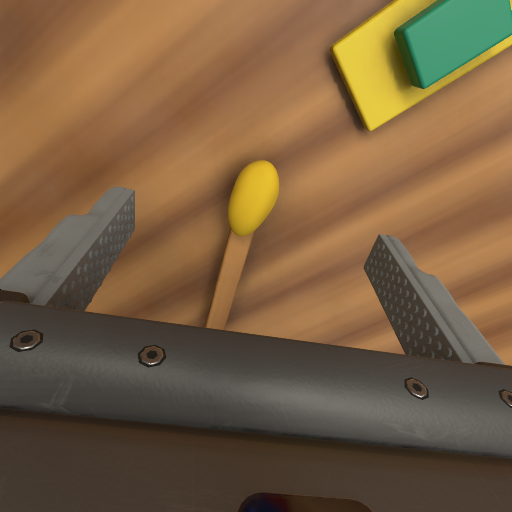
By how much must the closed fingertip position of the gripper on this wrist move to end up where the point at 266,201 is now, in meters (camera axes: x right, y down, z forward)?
(0.005, -0.020, 0.036)

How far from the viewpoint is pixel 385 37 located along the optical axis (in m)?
0.17

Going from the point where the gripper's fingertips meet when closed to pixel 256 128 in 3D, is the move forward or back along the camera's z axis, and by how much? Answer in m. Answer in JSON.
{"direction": "forward", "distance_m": 0.045}

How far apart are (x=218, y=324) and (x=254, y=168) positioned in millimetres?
138

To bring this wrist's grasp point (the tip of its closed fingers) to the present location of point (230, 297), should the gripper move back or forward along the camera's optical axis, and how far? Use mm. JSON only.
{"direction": "forward", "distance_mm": 102}

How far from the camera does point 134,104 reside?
0.622 ft

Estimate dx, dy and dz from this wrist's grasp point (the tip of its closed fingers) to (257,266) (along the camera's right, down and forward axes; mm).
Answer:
(0, 20, 102)

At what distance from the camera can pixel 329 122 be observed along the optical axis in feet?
0.64

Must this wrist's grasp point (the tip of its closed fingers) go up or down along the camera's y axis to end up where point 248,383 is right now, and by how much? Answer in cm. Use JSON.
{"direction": "down", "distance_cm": 3.4}

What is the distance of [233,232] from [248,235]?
0.02 metres

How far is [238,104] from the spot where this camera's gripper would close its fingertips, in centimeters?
8.6

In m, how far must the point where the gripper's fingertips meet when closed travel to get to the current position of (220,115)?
0.09

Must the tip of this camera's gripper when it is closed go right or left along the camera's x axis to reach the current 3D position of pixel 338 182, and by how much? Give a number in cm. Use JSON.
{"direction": "right", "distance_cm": 5.3}

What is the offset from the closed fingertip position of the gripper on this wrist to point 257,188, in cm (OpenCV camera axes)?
(0.0, -2.6, 3.2)

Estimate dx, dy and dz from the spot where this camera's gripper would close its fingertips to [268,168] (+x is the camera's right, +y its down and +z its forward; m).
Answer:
(0.006, -0.038, 0.032)

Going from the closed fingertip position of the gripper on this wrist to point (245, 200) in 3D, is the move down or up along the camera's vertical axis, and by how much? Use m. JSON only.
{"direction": "up", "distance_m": 0.020}

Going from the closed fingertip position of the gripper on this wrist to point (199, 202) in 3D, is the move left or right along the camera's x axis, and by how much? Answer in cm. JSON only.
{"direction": "left", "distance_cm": 3.9}

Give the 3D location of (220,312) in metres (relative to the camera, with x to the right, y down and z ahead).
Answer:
(-0.028, 0.045, 0.263)

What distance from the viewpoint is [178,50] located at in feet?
0.57
